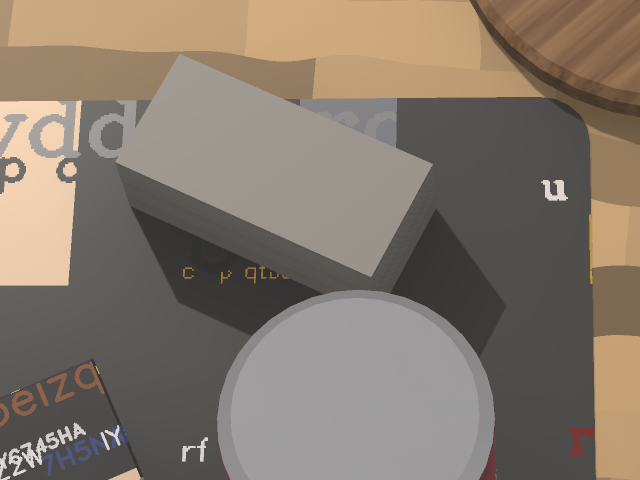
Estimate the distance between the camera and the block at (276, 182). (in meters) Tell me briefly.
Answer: About 0.782 metres.
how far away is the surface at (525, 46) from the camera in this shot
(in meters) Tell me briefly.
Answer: Somewhere near 0.817 metres.
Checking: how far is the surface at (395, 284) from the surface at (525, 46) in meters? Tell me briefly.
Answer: approx 0.089 metres
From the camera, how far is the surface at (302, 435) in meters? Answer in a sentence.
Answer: I'd say 0.666 metres.
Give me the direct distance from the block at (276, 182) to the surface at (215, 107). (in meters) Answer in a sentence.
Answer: They're about 0.033 metres apart.
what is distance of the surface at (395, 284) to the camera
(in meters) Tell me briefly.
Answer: Depth: 0.801 metres.
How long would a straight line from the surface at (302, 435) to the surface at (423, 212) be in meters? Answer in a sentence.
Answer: I get 0.148 metres.
